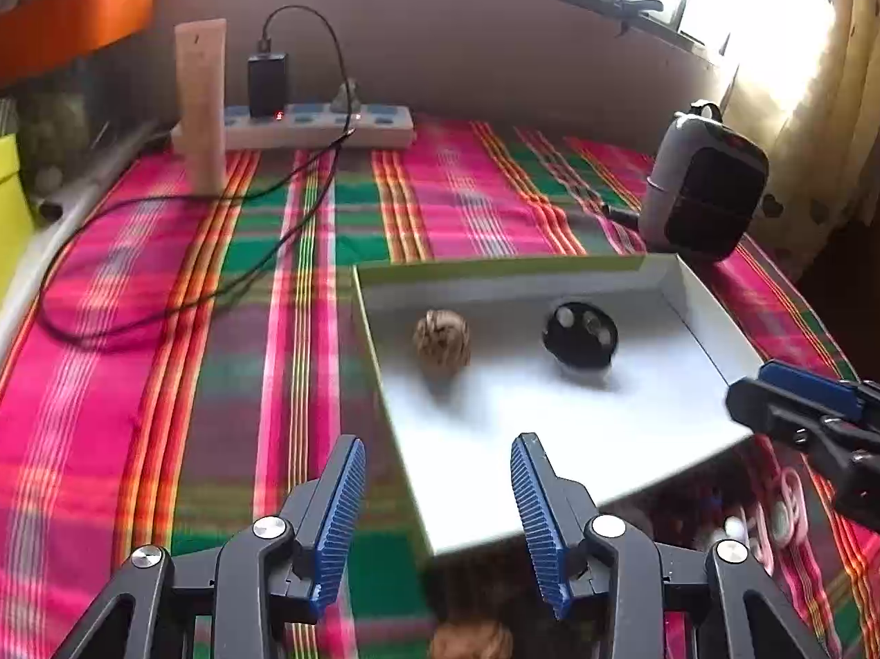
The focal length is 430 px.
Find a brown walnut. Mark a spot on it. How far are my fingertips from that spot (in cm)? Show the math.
Where the fingertips would meet: pixel (435, 447), depth ≈ 13.1 cm
Brown walnut: pixel (441, 341), depth ≈ 20.4 cm
Ahead = object depth - fingertip depth = 20.4 - 13.1 = 7.3 cm
Right of the fingertips ≈ 0.2 cm
Down from the fingertips ≈ -3.3 cm
Straight-line distance = sqrt(ahead^2 + right^2 + down^2) = sqrt(7.3^2 + 0.2^2 + (-3.3)^2) = 8.0 cm
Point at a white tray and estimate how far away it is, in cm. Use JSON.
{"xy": [701, 310], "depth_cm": 27.0}
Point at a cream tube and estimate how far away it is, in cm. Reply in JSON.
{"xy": [200, 106], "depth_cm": 25.1}
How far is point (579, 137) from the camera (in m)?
0.60
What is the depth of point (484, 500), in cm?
17.8
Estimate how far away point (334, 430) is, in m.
0.19
